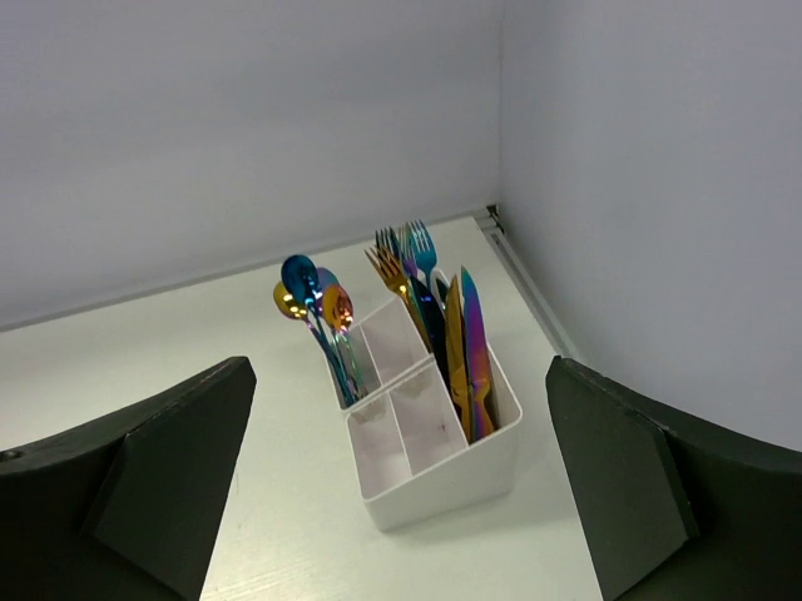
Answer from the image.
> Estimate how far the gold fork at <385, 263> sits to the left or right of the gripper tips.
To be in line with the gold fork at <385, 263>, the fingertips should slide 0.5 inches left.
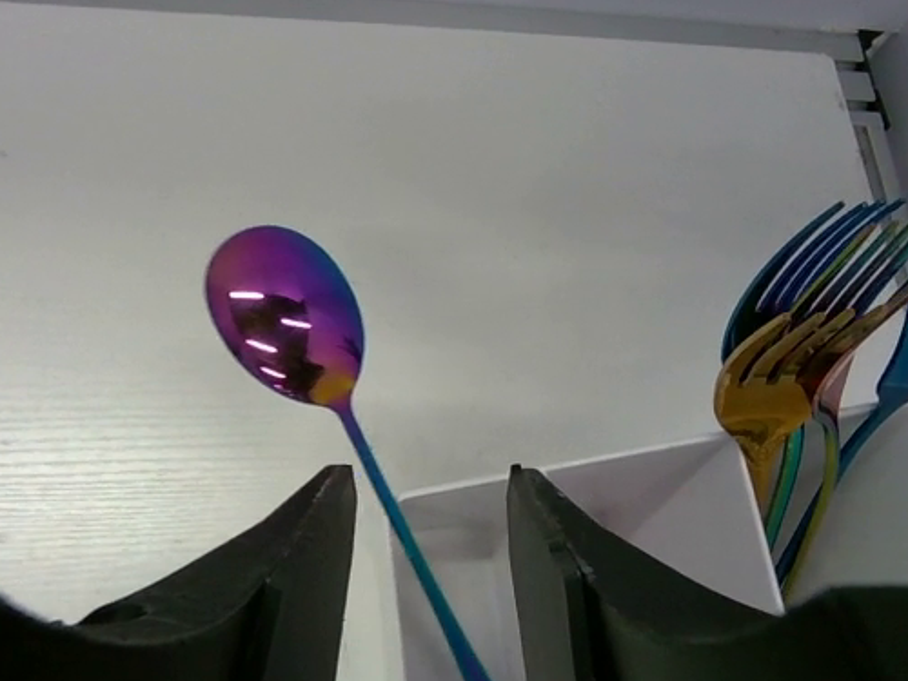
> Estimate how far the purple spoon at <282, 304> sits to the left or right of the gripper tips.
To be in line with the purple spoon at <282, 304>, the fingertips should slide 1.6 inches left.
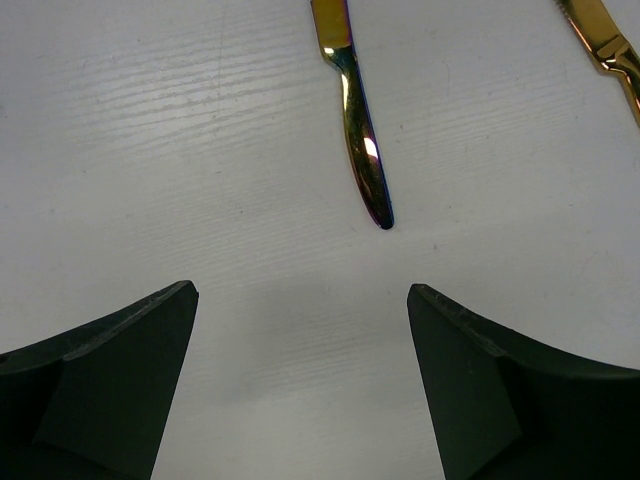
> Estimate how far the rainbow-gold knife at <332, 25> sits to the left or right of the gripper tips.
To be in line with the rainbow-gold knife at <332, 25>, the fingertips should slide 0.5 inches right.
